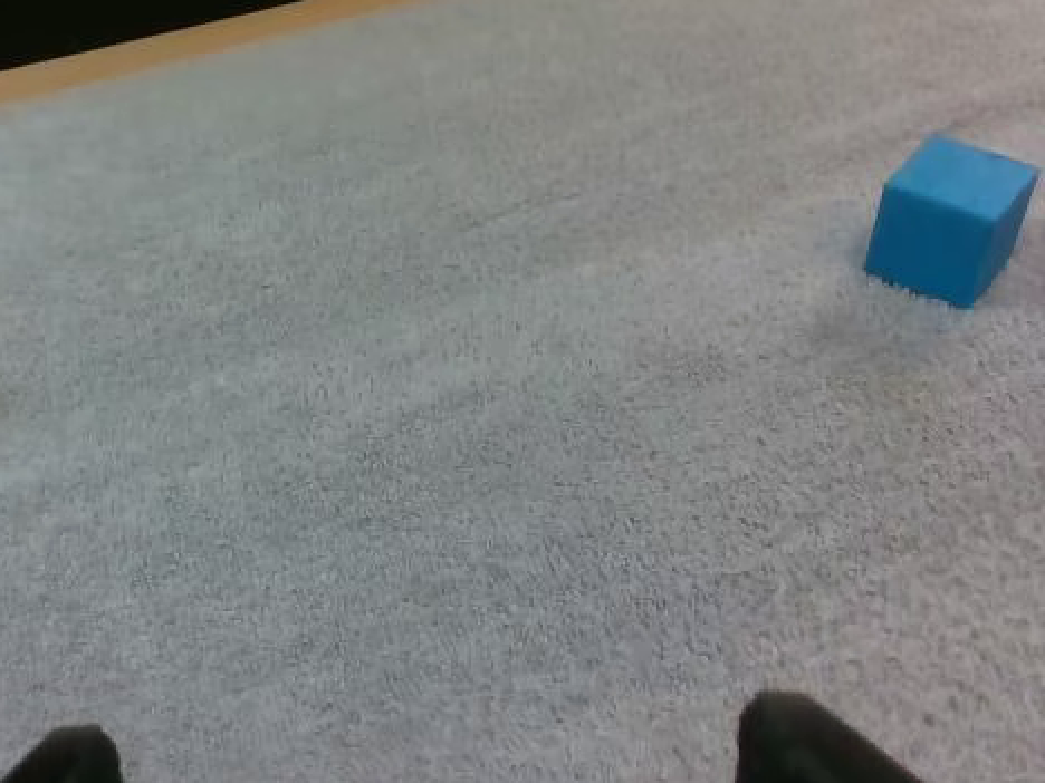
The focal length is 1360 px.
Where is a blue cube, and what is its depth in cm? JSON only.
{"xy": [954, 219], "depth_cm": 45.6}
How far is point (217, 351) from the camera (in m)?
0.483
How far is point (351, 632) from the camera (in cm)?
38.3
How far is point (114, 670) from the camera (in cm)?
37.9
